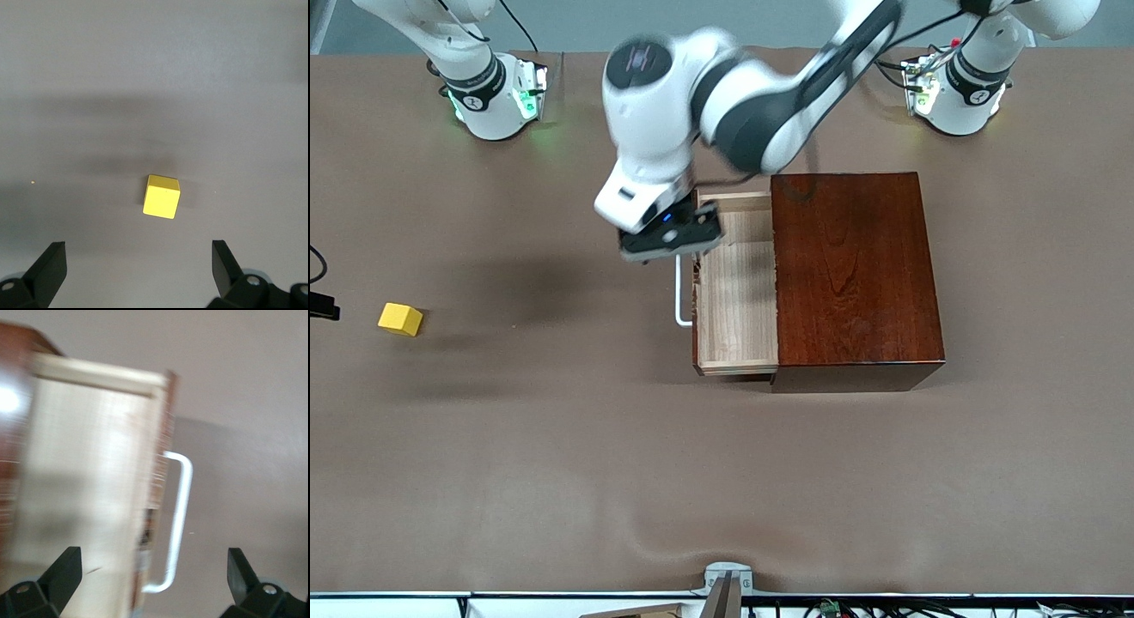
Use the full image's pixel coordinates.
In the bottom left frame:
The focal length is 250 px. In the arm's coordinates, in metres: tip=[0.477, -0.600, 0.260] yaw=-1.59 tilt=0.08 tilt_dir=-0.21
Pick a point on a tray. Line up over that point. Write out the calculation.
Tray: pixel (84, 470)
Where the gripper would land: (162, 502)
Error right in the image ≈ -0.081 m
Error up in the image ≈ 0.058 m
Image right, in the arm's axes = (cos(yaw), sin(yaw)) = (cos(-1.59), sin(-1.59)) = (-0.019, -1.000)
Image up, in the arm's axes = (-sin(yaw), cos(yaw)) = (1.000, -0.019)
Move = error right × image right + error up × image up = -0.081 × (-0.019, -1.000) + 0.058 × (1.000, -0.019) = (0.060, 0.080) m
New position = tip + move = (0.477, -0.600) + (0.060, 0.080) = (0.537, -0.520) m
Length of the move = √(0.060² + 0.080²) = 0.100 m
Lined up to begin with (within 0.02 m)? 0.100 ≥ 0.02, so no
